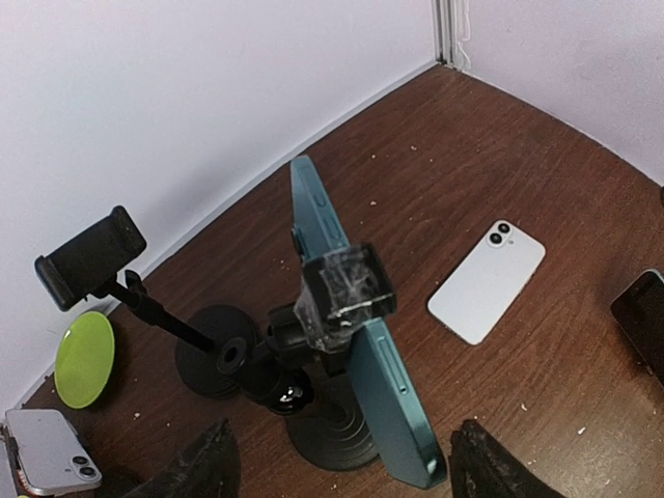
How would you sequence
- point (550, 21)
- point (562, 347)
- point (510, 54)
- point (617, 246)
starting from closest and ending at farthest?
point (562, 347) < point (617, 246) < point (550, 21) < point (510, 54)

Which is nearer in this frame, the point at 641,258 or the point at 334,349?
the point at 334,349

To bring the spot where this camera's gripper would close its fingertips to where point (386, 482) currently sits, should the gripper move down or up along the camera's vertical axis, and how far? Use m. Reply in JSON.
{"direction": "down", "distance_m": 0.156}

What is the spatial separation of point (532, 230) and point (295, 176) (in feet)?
1.082

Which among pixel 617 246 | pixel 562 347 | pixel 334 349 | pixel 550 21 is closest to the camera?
pixel 334 349

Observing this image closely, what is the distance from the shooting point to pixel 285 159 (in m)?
0.525

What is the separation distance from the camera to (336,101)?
1.784 ft

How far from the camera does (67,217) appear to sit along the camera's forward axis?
363 mm

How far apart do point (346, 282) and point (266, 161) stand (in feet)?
1.543

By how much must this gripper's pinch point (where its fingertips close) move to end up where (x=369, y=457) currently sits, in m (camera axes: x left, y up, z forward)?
(-0.025, -0.128, 0.192)

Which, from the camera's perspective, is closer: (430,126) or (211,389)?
(211,389)

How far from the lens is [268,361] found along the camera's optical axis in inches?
5.65

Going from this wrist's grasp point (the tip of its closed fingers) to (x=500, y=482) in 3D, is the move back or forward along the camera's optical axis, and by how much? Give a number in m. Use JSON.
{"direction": "back", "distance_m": 0.035}

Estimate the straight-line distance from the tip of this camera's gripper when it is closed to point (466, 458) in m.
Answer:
0.036

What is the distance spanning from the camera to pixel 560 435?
26.2 centimetres

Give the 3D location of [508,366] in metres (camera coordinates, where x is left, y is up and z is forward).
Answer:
(-0.166, -0.106, 0.309)

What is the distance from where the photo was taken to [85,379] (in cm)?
39.7

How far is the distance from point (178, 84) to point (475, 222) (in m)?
0.405

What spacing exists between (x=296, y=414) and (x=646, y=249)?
0.445m

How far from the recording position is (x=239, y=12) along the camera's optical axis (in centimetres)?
35.2

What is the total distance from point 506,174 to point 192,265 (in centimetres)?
44.8

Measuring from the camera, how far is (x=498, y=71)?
0.551 m

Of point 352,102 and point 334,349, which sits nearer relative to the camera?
point 334,349

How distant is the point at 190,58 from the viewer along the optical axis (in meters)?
0.355

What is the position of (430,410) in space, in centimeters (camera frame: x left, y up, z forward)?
(-8.5, -14.4, 30.7)

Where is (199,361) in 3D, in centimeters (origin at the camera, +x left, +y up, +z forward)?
(16.1, -11.6, 36.5)

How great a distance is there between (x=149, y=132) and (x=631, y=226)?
0.632m
